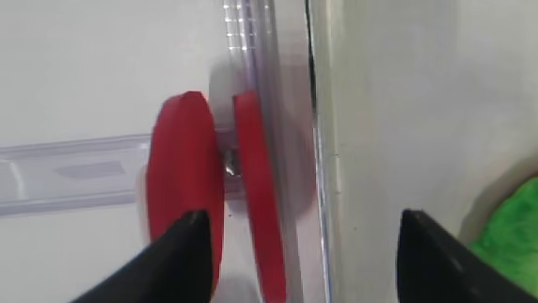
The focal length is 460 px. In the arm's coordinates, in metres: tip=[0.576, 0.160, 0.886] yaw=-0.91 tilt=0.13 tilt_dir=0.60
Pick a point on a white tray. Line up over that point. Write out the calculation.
White tray: at (395, 58)
Where the gripper would land: (300, 129)
Offset right in the picture ≈ 0.043 m
Offset up in the picture ≈ 0.035 m
Picture right, in the arm's axes = (cos(yaw), sin(yaw)) = (cos(-0.91), sin(-0.91)) = (0.614, -0.790)
Picture up, in the arm's axes = (-sin(yaw), cos(yaw)) = (0.790, 0.614)
Move = offset right × picture right + offset up × picture up = 0.043 × (0.614, -0.790) + 0.035 × (0.790, 0.614) = (0.054, -0.012) m
New position = tip + move = (0.576, 0.160) + (0.054, -0.012) = (0.630, 0.148) m
Length of the move = √(0.054² + (-0.012)²) = 0.055 m
Already lined up (within 0.02 m)? 0.055 ≥ 0.02, so no
